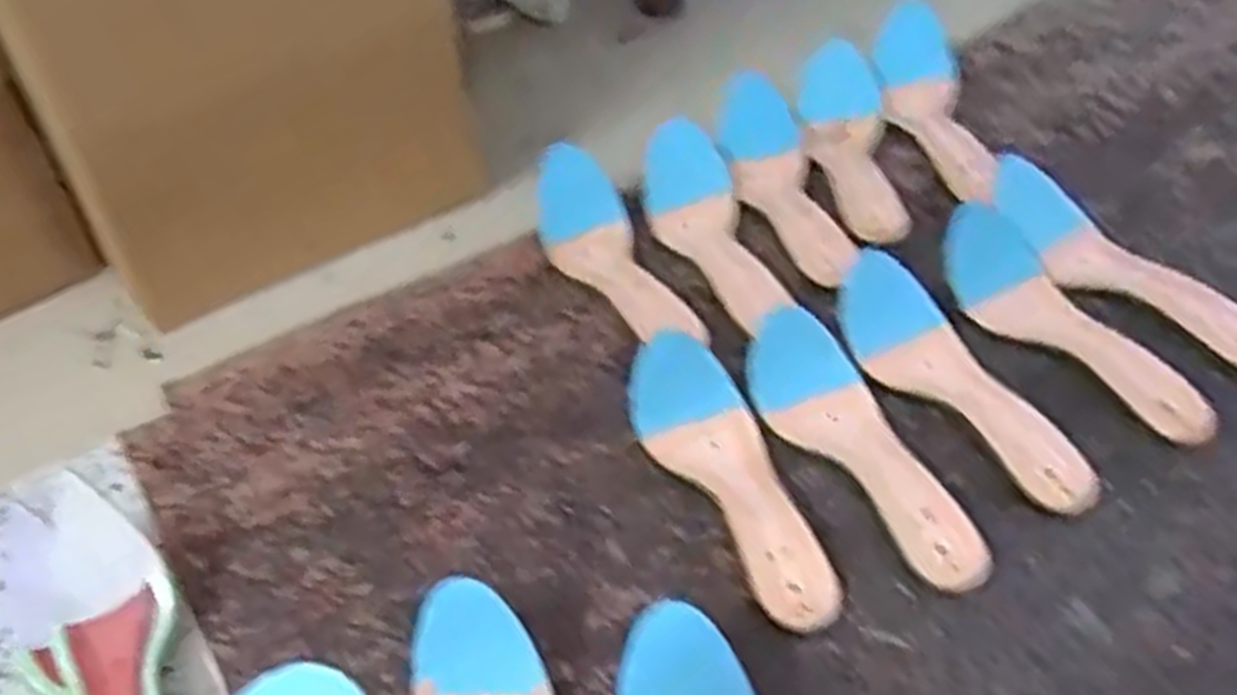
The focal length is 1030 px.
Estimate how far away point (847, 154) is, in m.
0.93
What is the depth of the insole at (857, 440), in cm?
67.8
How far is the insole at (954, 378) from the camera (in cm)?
70.9
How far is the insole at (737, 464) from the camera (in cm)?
68.3
